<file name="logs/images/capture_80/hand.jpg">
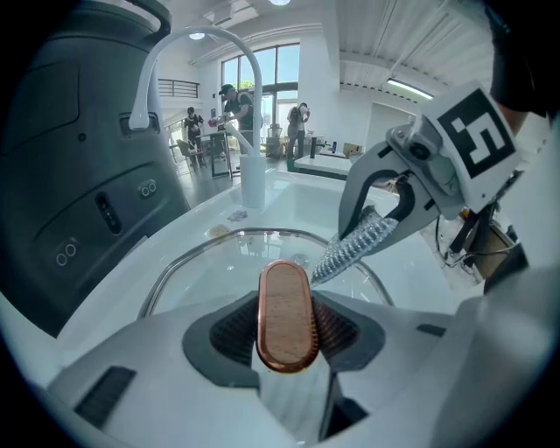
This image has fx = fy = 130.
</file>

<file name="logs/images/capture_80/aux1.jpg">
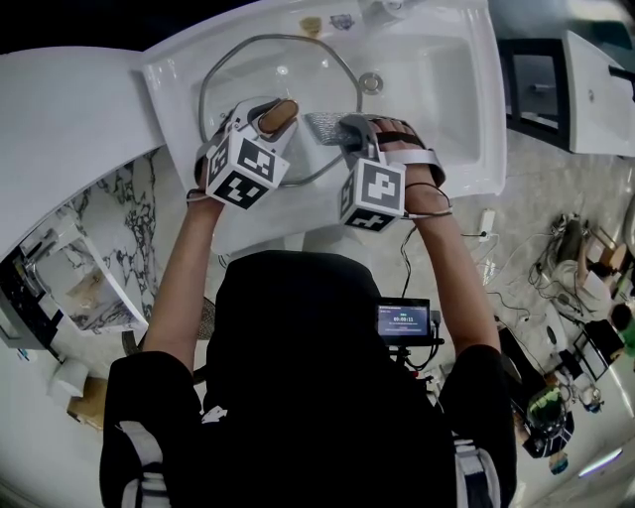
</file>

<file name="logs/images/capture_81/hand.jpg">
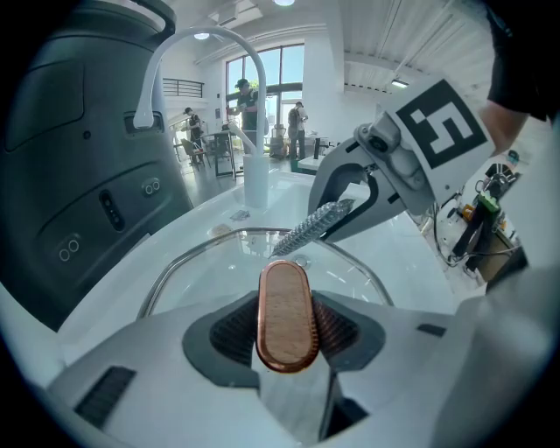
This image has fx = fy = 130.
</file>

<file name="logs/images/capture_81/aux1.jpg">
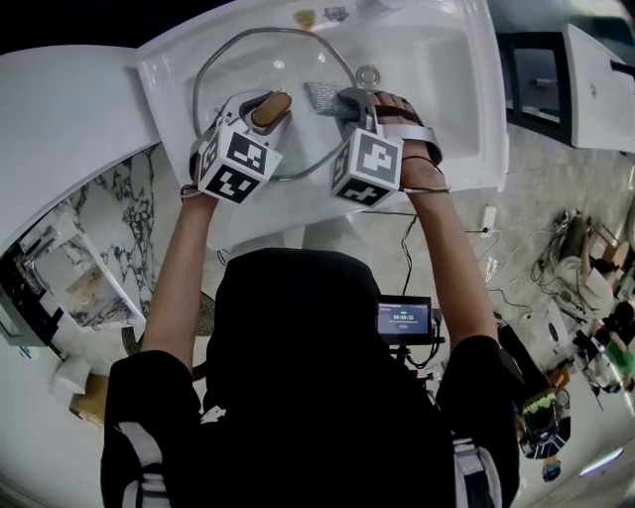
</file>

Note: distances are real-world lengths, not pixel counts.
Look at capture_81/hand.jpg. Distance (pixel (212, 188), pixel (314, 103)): 437.7cm
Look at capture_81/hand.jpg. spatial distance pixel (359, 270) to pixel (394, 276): 6.7cm
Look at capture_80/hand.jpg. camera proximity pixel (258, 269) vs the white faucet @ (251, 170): pixel (258, 269)
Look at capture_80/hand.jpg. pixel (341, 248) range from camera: 11.3cm
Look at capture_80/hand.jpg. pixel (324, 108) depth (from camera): 340.1cm
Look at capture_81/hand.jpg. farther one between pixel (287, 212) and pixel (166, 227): pixel (287, 212)
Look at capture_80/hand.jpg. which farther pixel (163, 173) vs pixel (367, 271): pixel (163, 173)
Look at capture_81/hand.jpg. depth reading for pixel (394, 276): 16.8cm
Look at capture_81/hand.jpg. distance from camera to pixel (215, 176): 263.8cm
